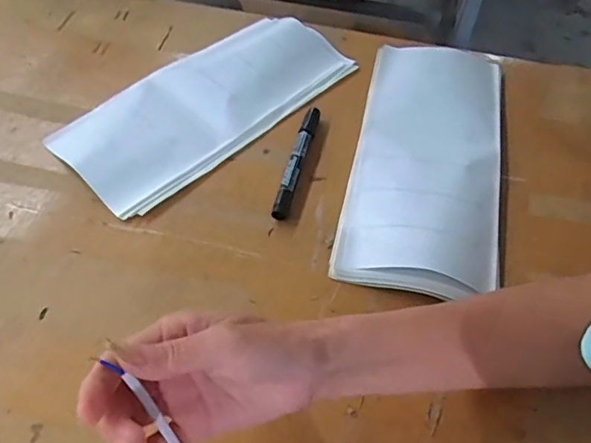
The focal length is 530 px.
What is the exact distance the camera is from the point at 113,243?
444mm

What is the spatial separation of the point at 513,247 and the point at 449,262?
79mm

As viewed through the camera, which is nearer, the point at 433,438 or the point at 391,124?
the point at 433,438

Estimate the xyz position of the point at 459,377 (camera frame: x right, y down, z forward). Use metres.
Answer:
(0.104, 0.099, 0.334)

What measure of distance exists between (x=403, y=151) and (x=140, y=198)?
246 mm

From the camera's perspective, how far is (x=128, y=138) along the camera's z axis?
0.495 meters

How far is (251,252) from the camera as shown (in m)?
0.442

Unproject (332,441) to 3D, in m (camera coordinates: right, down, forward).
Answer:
(0.025, 0.148, 0.353)

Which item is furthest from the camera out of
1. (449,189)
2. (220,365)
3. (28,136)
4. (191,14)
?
(191,14)

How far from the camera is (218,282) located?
42.4 cm

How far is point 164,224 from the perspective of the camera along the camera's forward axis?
0.457 metres

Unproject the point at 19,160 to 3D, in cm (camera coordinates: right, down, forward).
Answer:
(-26.0, -5.8, 49.6)

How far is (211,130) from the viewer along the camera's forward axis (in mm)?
519

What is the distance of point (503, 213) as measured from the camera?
473mm

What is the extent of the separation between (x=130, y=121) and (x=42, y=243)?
14.3 centimetres

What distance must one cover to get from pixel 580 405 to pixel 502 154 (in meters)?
0.245

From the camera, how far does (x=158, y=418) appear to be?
28.3 centimetres

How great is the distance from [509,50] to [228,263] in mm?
1931

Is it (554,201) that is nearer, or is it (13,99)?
(554,201)

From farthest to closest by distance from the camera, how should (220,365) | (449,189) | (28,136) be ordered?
(28,136), (449,189), (220,365)

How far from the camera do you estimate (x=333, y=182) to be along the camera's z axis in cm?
48.9

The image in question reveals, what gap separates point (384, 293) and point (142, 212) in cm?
22.1

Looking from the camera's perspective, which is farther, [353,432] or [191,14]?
[191,14]
